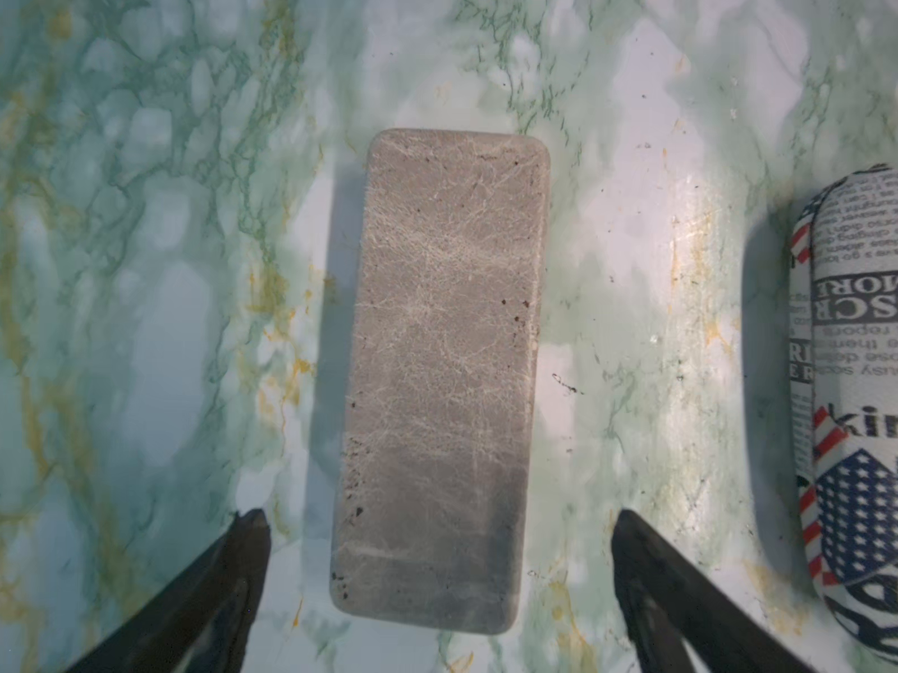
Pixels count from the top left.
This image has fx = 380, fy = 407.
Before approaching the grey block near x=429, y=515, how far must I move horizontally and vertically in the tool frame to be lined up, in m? Left: 0.002 m, down: 0.028 m.
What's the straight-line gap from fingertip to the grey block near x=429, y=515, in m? Approx. 0.038 m.
